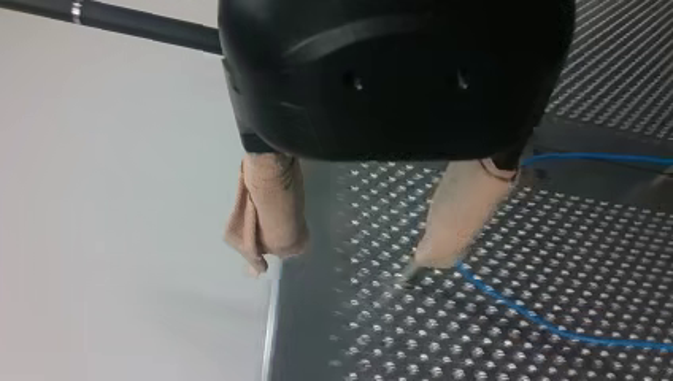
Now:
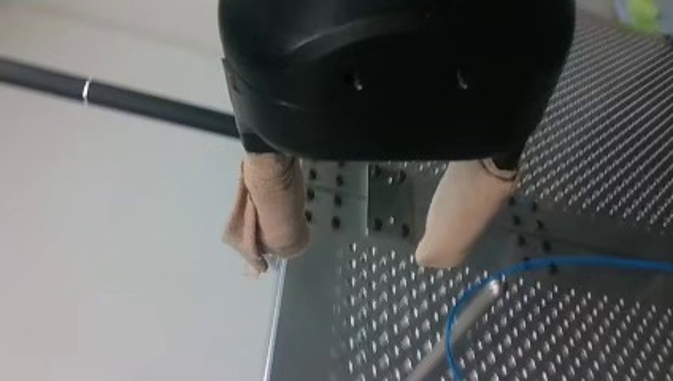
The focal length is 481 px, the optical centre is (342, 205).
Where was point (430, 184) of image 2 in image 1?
hidden
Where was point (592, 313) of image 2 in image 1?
[581, 214]
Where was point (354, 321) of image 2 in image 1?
[361, 226]
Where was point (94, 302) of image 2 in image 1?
[114, 214]
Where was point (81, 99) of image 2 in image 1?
[71, 19]
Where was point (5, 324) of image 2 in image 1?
[32, 237]
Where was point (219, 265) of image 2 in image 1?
[230, 179]
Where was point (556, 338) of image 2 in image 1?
[547, 237]
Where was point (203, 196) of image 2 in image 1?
[207, 113]
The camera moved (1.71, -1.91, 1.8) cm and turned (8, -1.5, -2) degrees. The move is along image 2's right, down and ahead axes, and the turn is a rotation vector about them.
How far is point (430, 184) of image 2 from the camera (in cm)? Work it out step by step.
Match in image 1: hidden, so can't triangulate
Depth by eye ≈ 56.6 cm
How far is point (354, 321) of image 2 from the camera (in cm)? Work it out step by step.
Match in image 1: (361, 226)
Lens distortion: small
With the camera's turn undone = (361, 226) rotated by (-8, 1.5, 2) degrees = (372, 295)
Parallax in y = 295 − 321 = -26 px
Pixels from centre = 295 − 205 = 90 px
Depth = (focal length × move down − pixels from centre × move ahead) ÷ parallax = (481 × (-1.91) − 90 × 1.8) ÷ (-26) = (-918.71 − 162) ÷ (-26) = -1080.71 ÷ (-26) = 41.6 cm
